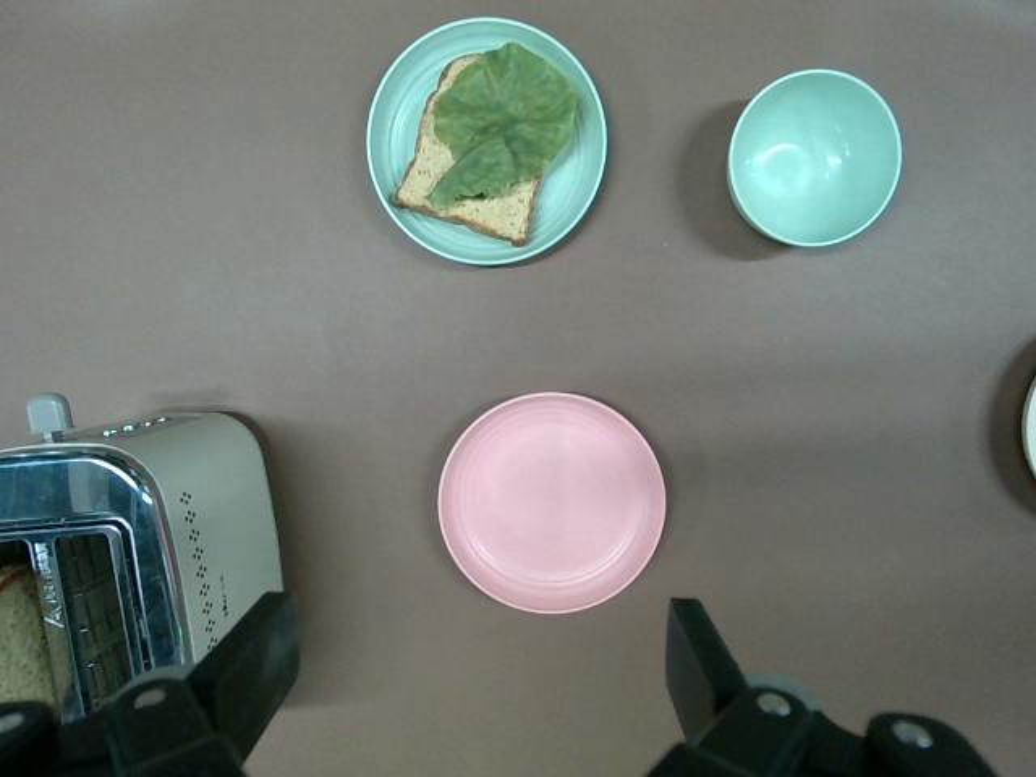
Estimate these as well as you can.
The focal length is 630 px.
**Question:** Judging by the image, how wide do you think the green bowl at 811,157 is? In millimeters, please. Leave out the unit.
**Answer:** 131

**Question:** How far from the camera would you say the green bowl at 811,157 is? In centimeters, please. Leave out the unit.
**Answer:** 52.1

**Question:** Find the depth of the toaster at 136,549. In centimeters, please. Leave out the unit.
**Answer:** 39.6

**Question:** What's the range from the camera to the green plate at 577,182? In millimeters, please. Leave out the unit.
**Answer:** 529

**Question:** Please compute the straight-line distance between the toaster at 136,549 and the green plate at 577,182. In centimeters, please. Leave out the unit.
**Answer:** 42.4

